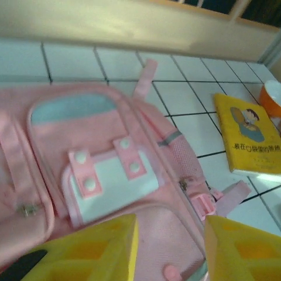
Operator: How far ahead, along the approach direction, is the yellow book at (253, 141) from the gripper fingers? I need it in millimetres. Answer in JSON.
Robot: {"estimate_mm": 371}
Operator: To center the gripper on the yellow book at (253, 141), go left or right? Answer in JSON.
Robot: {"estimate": "right"}
